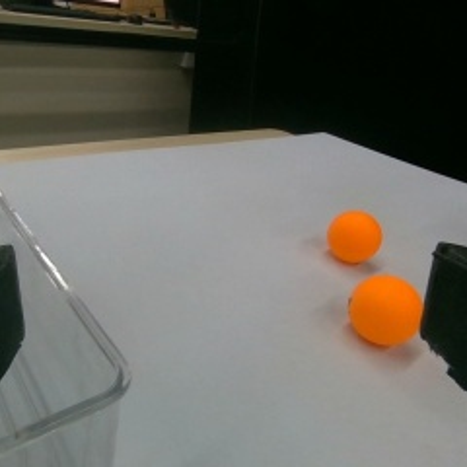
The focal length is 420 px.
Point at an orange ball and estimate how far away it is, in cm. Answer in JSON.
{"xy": [386, 302], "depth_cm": 23.0}
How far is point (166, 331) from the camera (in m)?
0.24
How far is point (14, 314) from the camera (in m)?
0.08
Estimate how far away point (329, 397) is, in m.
0.21
